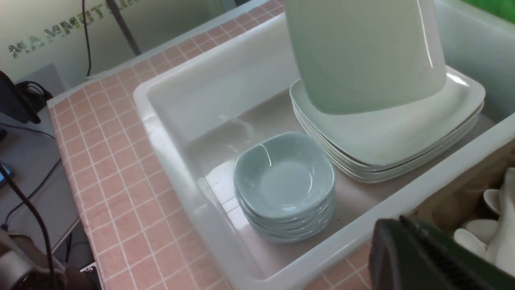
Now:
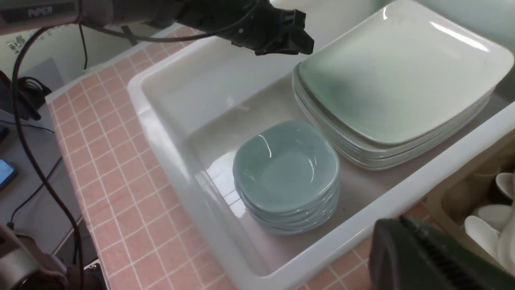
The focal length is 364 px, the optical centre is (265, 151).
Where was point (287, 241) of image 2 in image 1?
[282, 249]
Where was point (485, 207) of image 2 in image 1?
[473, 221]
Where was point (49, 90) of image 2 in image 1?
[50, 95]
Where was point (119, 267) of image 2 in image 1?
[116, 270]
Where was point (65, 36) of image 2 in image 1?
[67, 44]
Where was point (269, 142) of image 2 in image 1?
[270, 152]
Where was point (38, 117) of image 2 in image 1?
[38, 121]
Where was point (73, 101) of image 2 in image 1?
[74, 107]
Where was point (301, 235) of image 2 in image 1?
[297, 244]
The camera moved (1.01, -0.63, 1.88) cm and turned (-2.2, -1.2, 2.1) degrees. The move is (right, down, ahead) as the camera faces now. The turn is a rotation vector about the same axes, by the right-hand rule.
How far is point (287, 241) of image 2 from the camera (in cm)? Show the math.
Same point in image 1: (282, 249)
Lens distortion: small
Corrected for the turn = (282, 249) rotated by (2.2, 1.2, -2.1) degrees = (293, 233)
Shift in y = 233 − 241 = -8 px, too small to triangulate
Estimated depth ≈ 50.9 cm
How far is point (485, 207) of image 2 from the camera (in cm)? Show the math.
Same point in image 1: (473, 221)
Lens distortion: small
Corrected for the turn = (473, 221) rotated by (2.2, 1.2, -2.1) degrees = (484, 200)
Shift in y = 200 − 207 = -7 px, too small to triangulate
Estimated depth ≈ 45.0 cm
